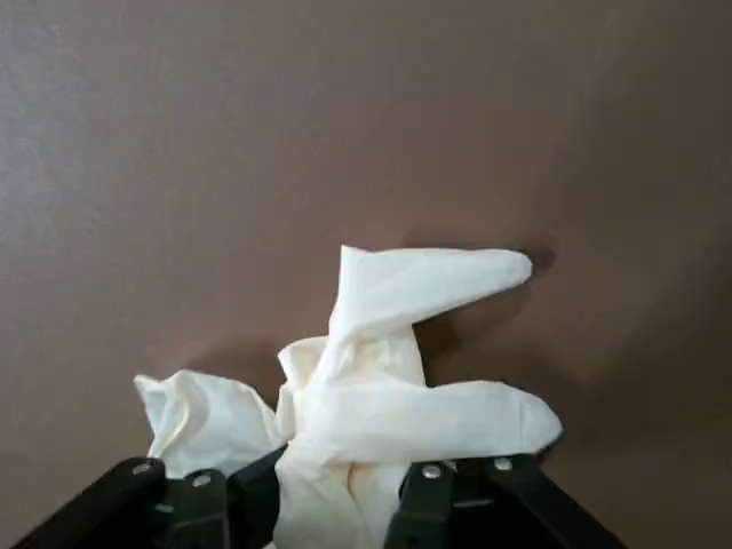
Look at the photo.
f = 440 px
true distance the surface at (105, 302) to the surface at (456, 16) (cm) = 12.9
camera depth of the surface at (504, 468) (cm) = 10.1
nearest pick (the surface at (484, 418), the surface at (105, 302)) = surface at (484, 418)
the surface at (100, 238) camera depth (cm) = 13.0
